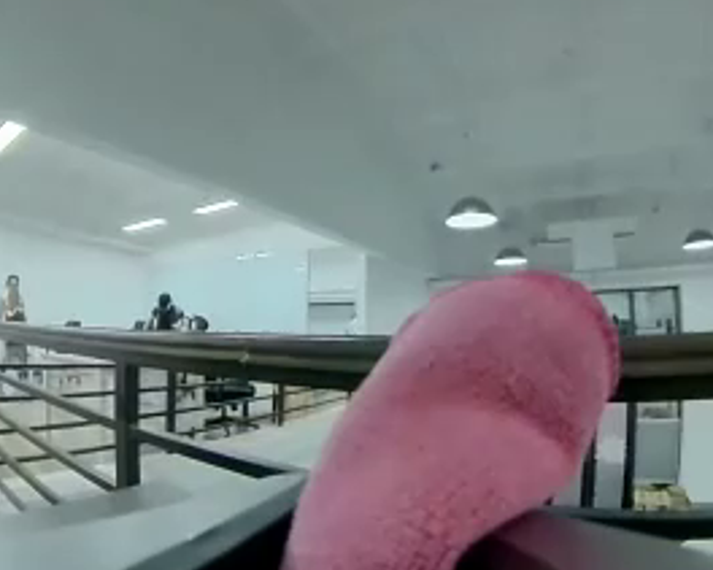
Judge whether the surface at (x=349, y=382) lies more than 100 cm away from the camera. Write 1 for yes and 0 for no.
0
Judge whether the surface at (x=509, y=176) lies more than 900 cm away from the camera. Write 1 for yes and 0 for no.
0
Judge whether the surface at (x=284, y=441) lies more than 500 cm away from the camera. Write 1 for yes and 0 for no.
0
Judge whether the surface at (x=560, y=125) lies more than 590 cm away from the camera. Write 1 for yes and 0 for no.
0
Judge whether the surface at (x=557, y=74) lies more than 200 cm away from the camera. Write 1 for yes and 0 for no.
1
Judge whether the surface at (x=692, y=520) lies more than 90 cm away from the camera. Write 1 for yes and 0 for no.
0
